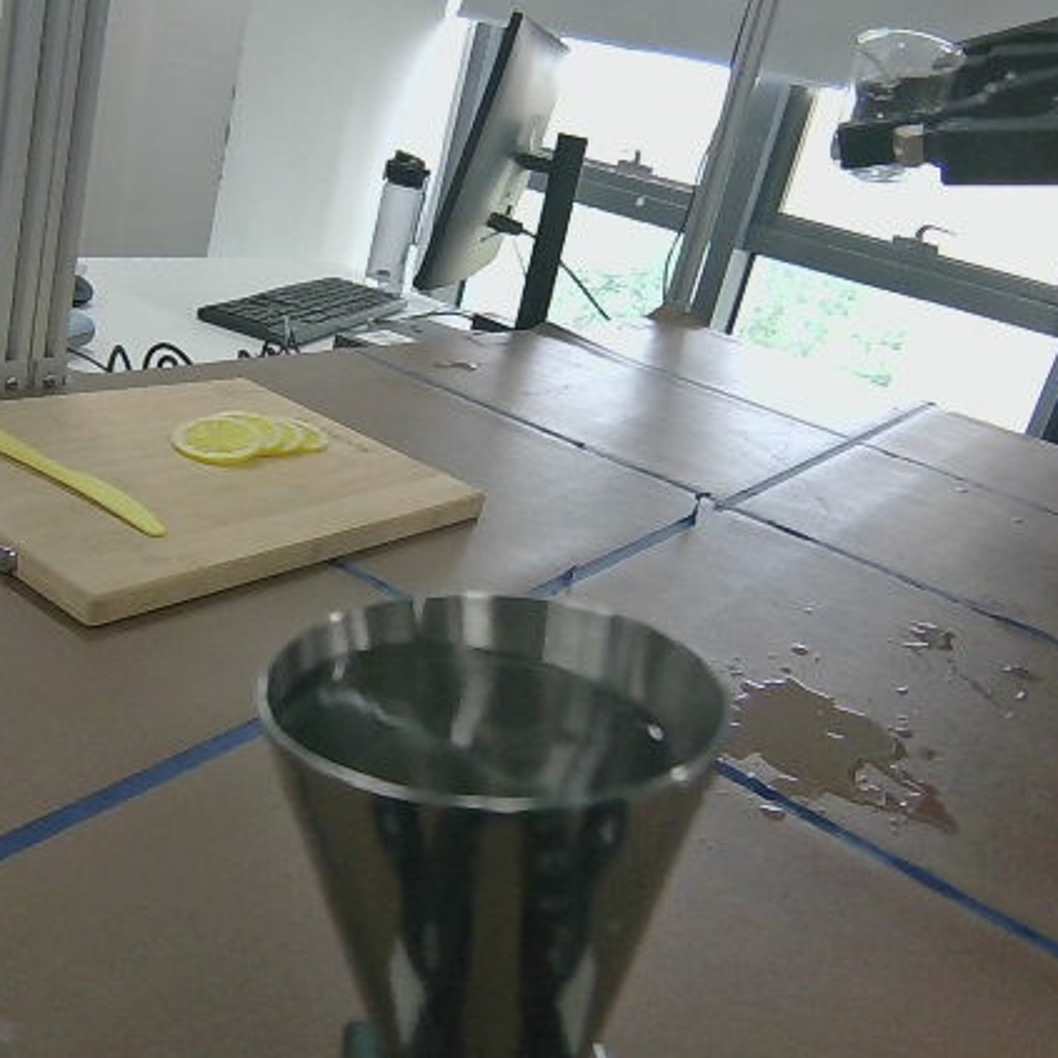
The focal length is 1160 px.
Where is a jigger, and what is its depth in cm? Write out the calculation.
Pixel: (468, 896)
Edge pixels: (301, 826), (686, 826)
Size in pixels = 686 - 301 = 385 px
Physical size: about 6.6 cm
Distance from the camera = focal length * physical size / size in pixels = 1160 * 6.6 / 385 = 19.9 cm
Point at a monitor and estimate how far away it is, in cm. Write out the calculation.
Pixel: (506, 131)
Edge pixels: (463, 279), (556, 39)
Size in pixels = sqrt((556 - 463)^2 + (279 - 39)^2) = 257 px
Physical size: about 31.9 cm
Distance from the camera = focal length * physical size / size in pixels = 1160 * 31.9 / 257 = 144.0 cm
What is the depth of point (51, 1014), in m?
0.34
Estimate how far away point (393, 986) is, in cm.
20.1
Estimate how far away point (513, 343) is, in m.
1.35
